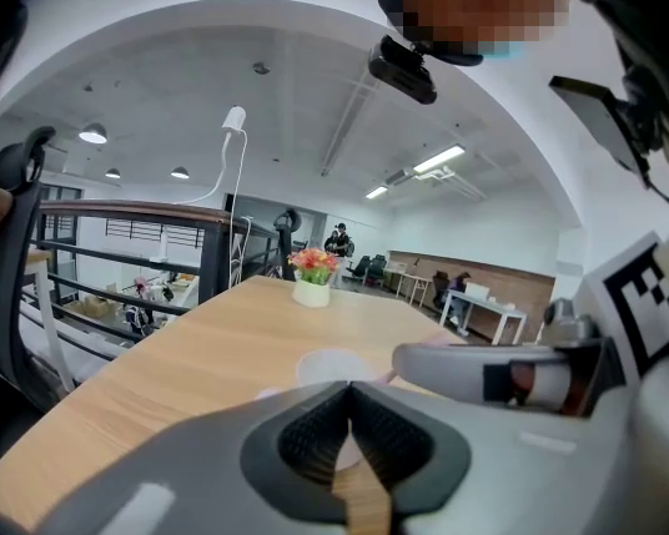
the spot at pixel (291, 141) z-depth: 4080 millimetres
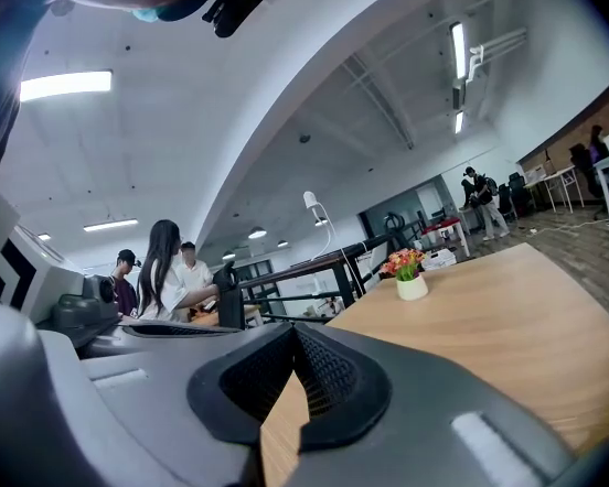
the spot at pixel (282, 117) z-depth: 1098 millimetres
